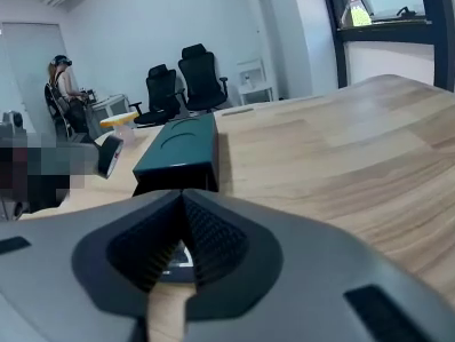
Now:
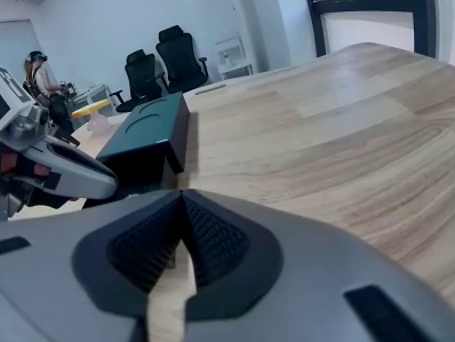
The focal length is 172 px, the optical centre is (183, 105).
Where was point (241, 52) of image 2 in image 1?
[262, 74]
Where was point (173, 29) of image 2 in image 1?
[196, 47]
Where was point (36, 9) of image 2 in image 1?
[65, 15]
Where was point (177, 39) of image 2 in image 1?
[200, 57]
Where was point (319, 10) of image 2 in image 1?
[342, 38]
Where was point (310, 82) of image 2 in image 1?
[336, 113]
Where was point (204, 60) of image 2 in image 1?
[224, 79]
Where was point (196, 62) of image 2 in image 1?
[216, 81]
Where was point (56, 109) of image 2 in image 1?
[74, 113]
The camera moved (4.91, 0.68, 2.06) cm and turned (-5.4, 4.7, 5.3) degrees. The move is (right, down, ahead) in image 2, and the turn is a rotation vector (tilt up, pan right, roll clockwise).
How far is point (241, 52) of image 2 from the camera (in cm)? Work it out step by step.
Same point in image 1: (262, 74)
Lens distortion: too large to triangulate
Depth ≈ 229.0 cm
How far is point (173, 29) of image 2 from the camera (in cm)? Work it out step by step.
Same point in image 1: (196, 47)
Lens distortion: small
Corrected for the turn = (196, 47) rotated by (5.4, -4.7, -5.3) degrees = (176, 28)
Disparity in x = 176 - 173 = 3 px, too small to triangulate
Depth ≈ 228.5 cm
